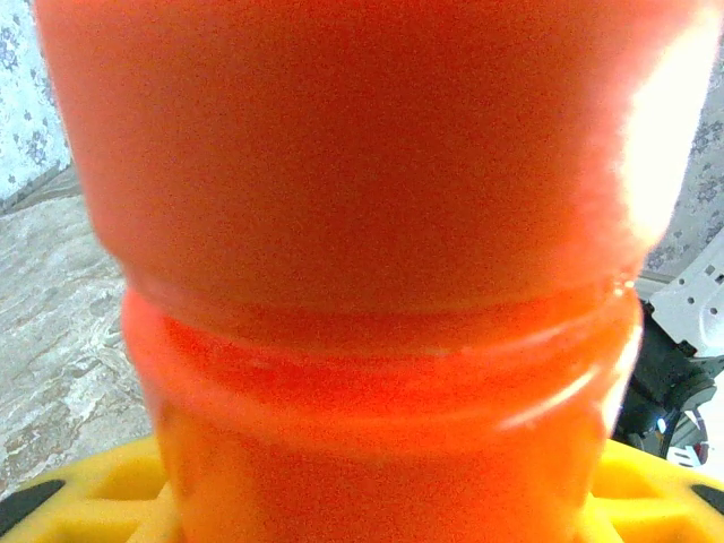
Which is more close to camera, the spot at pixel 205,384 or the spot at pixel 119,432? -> The spot at pixel 205,384.
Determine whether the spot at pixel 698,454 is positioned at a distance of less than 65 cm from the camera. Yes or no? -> Yes.
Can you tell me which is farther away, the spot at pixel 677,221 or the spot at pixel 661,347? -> The spot at pixel 677,221.
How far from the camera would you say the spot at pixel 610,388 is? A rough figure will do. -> ~6 cm.
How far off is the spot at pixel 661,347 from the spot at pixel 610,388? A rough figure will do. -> ~42 cm.
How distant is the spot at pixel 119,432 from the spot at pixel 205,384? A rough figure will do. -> ~40 cm.
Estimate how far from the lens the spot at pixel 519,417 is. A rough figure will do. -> ~5 cm.
